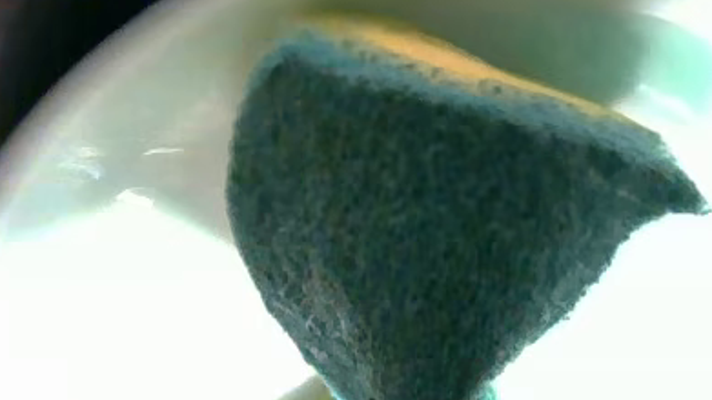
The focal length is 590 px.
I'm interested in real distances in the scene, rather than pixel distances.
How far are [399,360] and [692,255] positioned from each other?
6.9cm

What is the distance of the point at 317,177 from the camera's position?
8.7cm

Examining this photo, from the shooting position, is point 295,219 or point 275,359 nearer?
point 295,219

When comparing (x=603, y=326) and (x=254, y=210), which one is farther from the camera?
(x=603, y=326)

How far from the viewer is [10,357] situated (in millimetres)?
115

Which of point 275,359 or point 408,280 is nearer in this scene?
point 408,280

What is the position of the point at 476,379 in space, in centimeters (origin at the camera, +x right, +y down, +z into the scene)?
(1.6, 2.5, 7.9)

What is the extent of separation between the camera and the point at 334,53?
0.084m

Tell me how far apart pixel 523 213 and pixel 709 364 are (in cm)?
7.4

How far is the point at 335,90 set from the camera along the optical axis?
83mm

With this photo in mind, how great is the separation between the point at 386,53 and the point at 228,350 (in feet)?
0.216

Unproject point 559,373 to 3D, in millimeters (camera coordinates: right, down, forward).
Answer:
(45, 38, 124)

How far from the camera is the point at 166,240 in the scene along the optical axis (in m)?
0.109

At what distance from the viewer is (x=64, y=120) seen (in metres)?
0.101

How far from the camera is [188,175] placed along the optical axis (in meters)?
0.106

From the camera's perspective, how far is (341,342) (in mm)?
90

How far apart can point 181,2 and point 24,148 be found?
3.6cm

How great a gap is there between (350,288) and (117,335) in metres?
0.055

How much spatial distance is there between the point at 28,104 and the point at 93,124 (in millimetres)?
11

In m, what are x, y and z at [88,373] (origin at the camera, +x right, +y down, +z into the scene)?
(-0.050, 0.033, 0.117)

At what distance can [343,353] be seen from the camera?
0.298 ft
